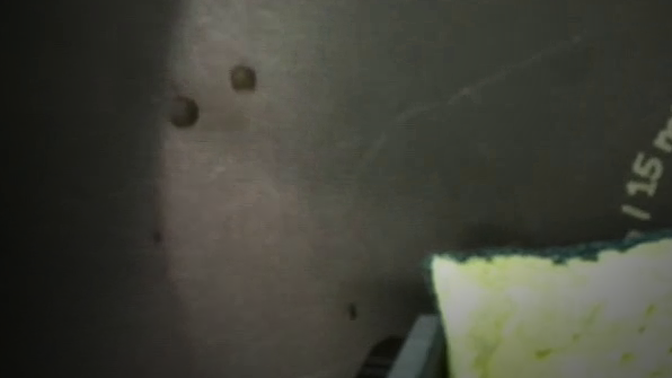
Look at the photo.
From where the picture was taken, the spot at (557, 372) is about 14 centimeters away.
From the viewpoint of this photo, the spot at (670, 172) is 15 centimeters away.
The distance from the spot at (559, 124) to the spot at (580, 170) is 1 centimeter.
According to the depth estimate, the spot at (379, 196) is 16 centimeters from the camera.
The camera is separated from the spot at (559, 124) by 15 centimeters.
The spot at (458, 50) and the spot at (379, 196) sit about 3 centimeters from each other.
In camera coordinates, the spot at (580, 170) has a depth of 15 centimeters.
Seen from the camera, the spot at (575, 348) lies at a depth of 14 centimeters.
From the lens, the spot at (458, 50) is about 15 centimeters away.
